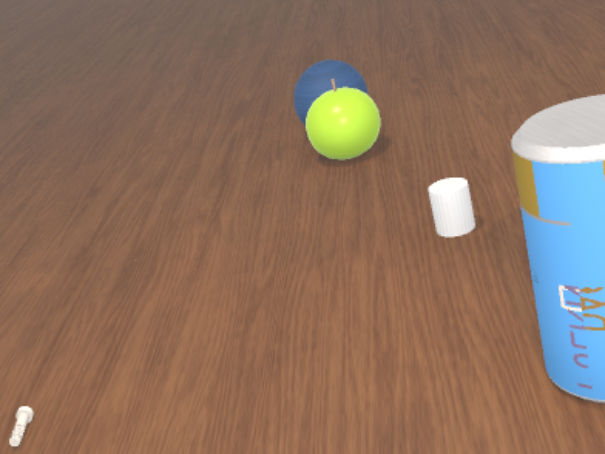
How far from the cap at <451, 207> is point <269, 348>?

15.3 centimetres

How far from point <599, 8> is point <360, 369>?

66.5 centimetres

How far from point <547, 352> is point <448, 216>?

18.3 centimetres

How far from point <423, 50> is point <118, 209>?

41.1 centimetres

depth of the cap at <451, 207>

59.1 centimetres

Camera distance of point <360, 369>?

48.3 centimetres

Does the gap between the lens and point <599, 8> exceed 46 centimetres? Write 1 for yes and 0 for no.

1

